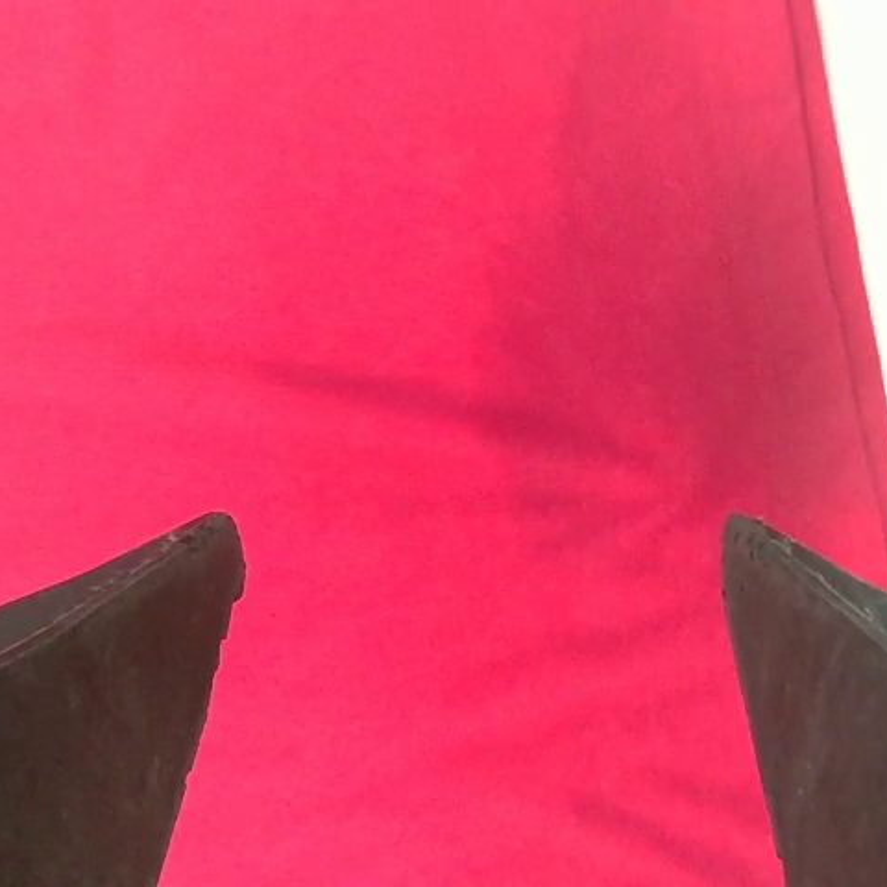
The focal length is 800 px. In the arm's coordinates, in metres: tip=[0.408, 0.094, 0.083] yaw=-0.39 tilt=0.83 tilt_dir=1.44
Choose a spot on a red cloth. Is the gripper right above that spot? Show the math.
Red cloth: at (377, 276)
Going straight down, the gripper lands at: (559, 482)
Gap right in the picture ≈ -0.053 m
Gap up in the picture ≈ 0.059 m
Picture right, in the arm's axes = (cos(yaw), sin(yaw)) = (cos(-0.39), sin(-0.39)) = (0.925, -0.380)
Picture up, in the arm's axes = (-sin(yaw), cos(yaw)) = (0.380, 0.925)
Move = gap right · picture right + gap up · picture up = -0.053 · (0.925, -0.380) + 0.059 · (0.380, 0.925) = (-0.027, 0.075) m
Goal = tip + move = (0.408, 0.094) + (-0.027, 0.075) = (0.381, 0.169) m
Distance to move = √((-0.027)² + 0.075²) = 0.080 m
Lined up (within 0.02 m)? 0.080 ≥ 0.02, so no
